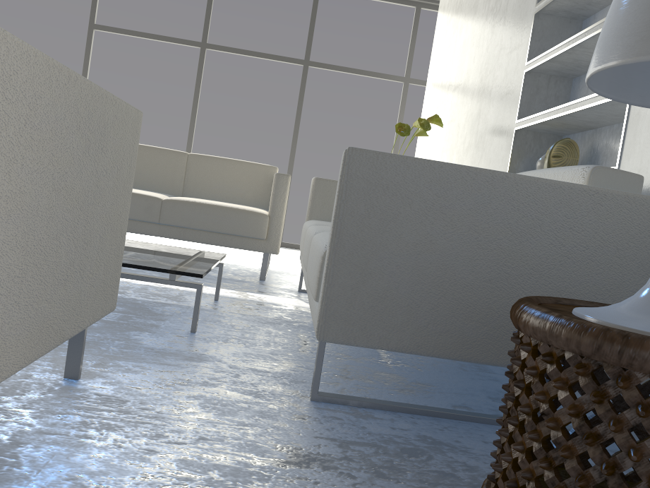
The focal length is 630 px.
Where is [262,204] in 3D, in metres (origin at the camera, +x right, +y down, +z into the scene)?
(-0.39, -0.25, 3.96)

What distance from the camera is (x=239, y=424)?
1.25 m

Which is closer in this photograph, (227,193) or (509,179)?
(509,179)

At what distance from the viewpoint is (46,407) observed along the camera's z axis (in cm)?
118

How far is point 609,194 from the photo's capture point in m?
1.42

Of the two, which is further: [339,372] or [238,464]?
[339,372]

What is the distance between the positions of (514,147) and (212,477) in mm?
2157

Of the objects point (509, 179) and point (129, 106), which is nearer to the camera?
point (129, 106)

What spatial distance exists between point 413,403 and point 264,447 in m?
0.54

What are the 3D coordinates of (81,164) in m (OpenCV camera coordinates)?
(-0.39, -0.13, 1.00)

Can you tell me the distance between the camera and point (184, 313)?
2.22 m

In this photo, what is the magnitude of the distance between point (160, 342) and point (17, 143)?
1094mm

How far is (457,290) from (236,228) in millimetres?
2104

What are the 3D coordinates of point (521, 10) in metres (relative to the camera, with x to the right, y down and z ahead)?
(0.91, -1.08, 2.88)

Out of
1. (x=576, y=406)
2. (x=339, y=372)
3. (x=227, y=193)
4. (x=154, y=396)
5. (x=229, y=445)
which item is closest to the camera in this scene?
(x=576, y=406)

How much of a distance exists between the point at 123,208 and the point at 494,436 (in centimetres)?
95

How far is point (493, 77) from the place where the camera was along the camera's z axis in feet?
10.4

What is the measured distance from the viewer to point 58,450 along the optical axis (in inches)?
39.8

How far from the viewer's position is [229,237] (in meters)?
3.37

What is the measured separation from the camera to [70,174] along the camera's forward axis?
96cm

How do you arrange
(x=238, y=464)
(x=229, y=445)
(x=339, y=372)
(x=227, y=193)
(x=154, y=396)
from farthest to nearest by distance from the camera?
(x=227, y=193), (x=339, y=372), (x=154, y=396), (x=229, y=445), (x=238, y=464)

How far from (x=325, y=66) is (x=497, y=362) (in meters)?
4.83

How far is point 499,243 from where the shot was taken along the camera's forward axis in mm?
1407
